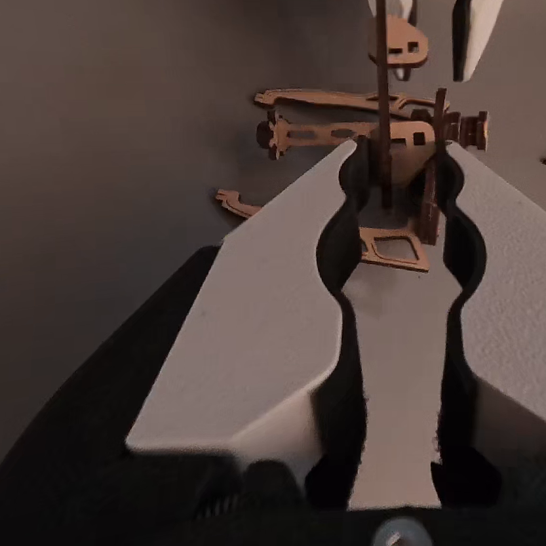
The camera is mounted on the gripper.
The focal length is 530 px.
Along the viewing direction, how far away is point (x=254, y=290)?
0.090 metres
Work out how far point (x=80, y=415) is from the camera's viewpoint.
0.079 metres
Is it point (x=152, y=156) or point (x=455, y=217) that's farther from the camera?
point (x=152, y=156)
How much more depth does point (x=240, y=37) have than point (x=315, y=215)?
0.121 metres
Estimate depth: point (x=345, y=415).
0.083 metres
